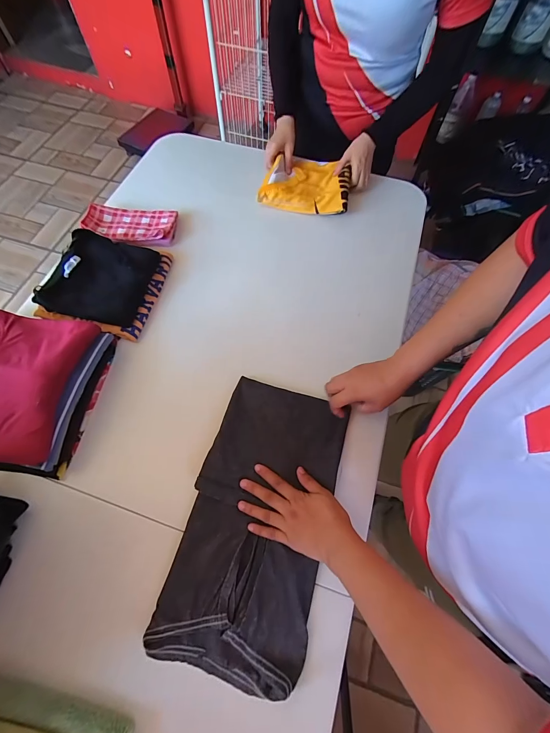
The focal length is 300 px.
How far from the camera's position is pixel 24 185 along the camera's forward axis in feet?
6.031

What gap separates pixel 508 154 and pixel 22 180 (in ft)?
8.347

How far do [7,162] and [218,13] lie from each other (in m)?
1.605

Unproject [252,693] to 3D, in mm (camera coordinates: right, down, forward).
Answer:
(-27, 407, 379)

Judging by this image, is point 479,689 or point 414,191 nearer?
point 479,689

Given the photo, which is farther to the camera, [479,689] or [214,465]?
[214,465]

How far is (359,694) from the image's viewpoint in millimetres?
900

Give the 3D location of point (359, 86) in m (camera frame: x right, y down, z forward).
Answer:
(0.188, -0.621, 0.676)

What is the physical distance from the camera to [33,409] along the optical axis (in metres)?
0.440

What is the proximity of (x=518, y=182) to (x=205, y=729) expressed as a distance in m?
1.679

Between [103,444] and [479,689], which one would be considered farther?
[103,444]

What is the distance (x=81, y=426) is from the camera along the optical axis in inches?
20.31

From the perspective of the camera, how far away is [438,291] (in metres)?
1.058

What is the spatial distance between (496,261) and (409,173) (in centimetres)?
214.2

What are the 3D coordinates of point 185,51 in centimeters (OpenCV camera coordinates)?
(-52.2, -184.7, 178.9)

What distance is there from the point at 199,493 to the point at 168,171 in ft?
2.676

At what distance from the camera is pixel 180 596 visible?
415 mm

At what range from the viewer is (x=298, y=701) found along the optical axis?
0.377m

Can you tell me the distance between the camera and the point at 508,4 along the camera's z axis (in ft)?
3.999

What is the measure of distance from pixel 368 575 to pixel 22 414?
1.652ft

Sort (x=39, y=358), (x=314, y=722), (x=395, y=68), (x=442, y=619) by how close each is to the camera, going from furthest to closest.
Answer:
(x=395, y=68), (x=39, y=358), (x=314, y=722), (x=442, y=619)

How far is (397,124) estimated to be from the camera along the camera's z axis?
2.410 ft

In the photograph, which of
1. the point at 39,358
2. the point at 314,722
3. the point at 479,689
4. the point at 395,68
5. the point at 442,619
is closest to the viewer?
the point at 479,689
